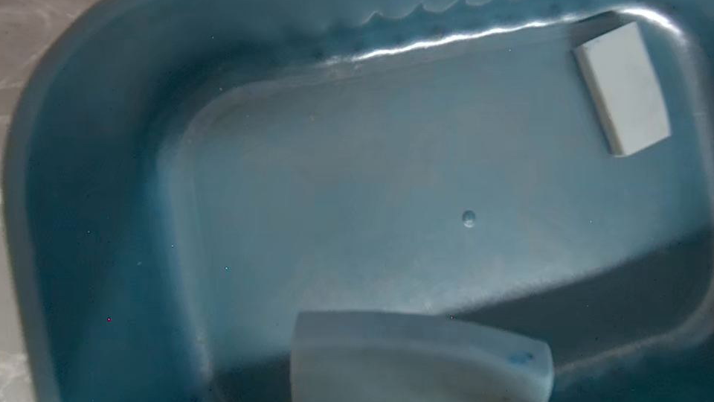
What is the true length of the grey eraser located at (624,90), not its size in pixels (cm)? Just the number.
4.5

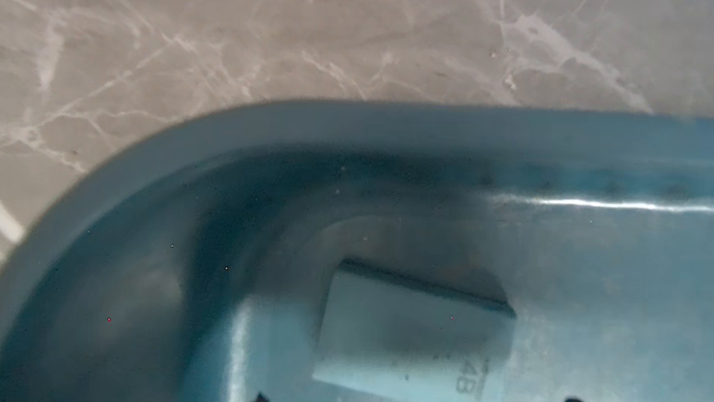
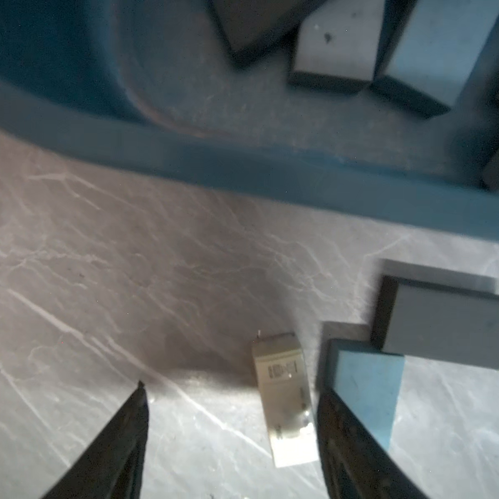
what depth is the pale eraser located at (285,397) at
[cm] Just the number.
10.0

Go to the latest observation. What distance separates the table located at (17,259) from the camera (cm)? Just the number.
10.5

